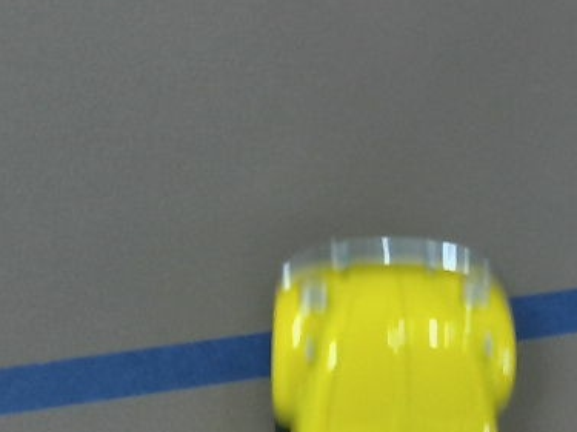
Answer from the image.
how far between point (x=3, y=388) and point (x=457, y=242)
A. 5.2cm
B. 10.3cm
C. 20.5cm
B.
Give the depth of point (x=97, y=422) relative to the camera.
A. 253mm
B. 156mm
B.
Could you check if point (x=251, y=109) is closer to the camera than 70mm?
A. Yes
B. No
B.
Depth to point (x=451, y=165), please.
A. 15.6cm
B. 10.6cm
A.
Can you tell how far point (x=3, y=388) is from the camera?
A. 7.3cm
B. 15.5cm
B.
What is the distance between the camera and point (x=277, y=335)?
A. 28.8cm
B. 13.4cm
B.
